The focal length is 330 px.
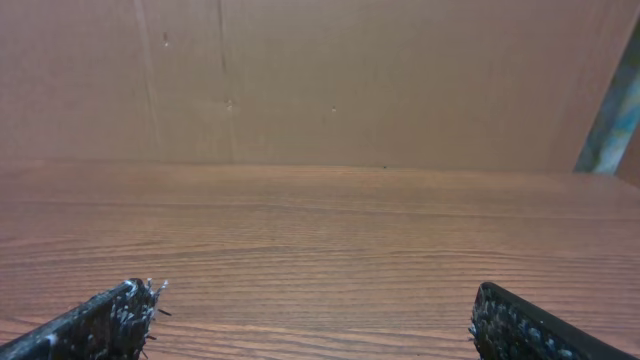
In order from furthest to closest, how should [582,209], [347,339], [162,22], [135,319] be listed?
1. [162,22]
2. [582,209]
3. [347,339]
4. [135,319]

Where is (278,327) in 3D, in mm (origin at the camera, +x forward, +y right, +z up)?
(298, -36, -137)

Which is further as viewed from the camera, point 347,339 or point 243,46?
point 243,46

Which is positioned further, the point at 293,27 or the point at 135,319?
the point at 293,27

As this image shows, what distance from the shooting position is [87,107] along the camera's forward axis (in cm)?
60.3

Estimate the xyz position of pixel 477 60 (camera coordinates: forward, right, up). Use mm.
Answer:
(538, 267, 197)

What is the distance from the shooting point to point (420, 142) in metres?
0.602

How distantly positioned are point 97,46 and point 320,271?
545 mm

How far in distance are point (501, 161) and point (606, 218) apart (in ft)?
0.611

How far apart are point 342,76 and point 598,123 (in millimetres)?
465

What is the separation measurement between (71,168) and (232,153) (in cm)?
30.5

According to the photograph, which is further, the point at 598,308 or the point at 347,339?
the point at 598,308

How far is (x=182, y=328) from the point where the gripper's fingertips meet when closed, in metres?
0.257

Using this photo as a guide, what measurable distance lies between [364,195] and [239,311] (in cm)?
27.6

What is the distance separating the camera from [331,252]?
394mm

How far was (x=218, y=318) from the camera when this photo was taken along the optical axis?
12.03 inches

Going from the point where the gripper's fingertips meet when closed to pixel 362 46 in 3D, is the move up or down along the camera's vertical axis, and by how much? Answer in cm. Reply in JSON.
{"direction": "up", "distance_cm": 25.4}

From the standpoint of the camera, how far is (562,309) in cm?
31.5

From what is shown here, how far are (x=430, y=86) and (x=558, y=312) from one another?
38.2 centimetres

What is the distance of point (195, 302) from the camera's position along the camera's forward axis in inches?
12.71

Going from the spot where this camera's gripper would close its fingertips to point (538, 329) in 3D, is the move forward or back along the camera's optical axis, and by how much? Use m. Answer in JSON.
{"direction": "back", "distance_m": 0.027}

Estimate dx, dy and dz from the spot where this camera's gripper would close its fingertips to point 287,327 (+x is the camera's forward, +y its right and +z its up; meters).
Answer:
(0.203, -0.027, -0.102)

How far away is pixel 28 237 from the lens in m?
0.417

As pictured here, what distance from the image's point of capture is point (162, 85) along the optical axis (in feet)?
1.904

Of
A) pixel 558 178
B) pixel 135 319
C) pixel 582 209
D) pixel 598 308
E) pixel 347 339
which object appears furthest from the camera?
pixel 558 178

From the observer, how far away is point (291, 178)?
0.573 meters

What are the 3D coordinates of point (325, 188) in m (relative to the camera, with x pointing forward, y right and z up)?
(0.542, 0.014, -0.017)
